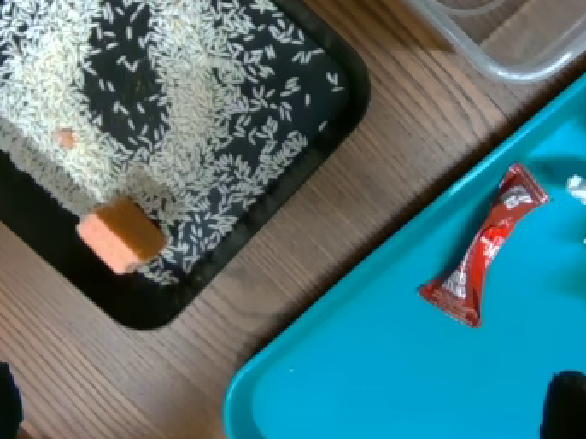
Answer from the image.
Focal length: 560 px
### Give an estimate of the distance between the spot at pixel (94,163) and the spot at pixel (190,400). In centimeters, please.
16.0

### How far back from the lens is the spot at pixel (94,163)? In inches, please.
12.4

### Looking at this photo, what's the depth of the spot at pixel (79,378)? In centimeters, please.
35.9

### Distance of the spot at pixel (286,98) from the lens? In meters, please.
0.295

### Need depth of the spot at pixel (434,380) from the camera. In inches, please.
13.0

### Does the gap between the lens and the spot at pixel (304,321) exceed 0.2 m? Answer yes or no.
Yes

